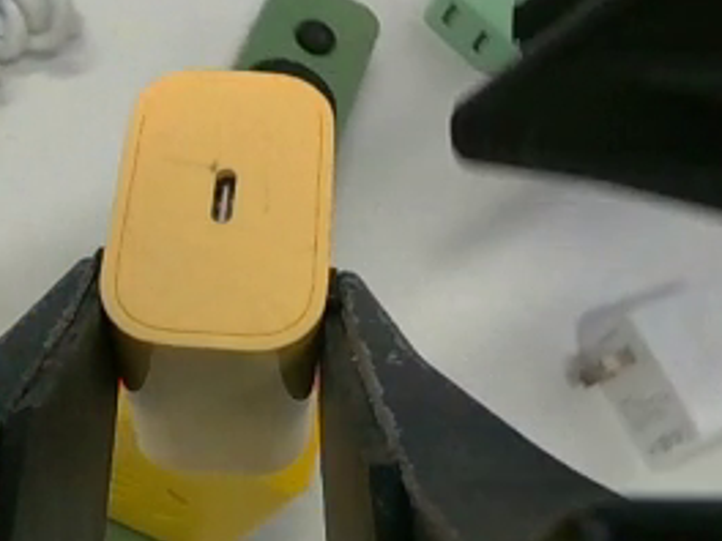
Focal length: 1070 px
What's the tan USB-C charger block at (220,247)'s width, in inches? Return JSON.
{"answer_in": 1.0}
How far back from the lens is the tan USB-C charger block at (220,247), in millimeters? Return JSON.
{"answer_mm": 130}
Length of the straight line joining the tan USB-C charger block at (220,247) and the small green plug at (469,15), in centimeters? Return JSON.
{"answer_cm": 35.1}
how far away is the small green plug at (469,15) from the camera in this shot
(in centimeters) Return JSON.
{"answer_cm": 46.0}
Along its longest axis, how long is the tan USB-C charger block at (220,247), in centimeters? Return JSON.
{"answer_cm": 5.9}
